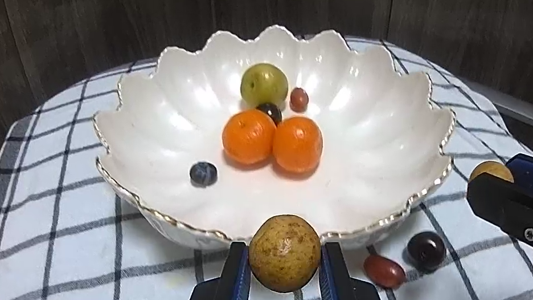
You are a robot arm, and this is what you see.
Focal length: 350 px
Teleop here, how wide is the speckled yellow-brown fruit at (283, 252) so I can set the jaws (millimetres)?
~24 mm
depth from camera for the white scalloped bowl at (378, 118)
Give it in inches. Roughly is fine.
~13 in
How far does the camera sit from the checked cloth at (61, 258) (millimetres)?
~223 mm
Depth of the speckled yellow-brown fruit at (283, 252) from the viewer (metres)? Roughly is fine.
~0.11 m
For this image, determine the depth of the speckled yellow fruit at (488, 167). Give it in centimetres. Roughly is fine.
~13 cm
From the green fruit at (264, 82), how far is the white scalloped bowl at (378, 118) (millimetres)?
~115 mm
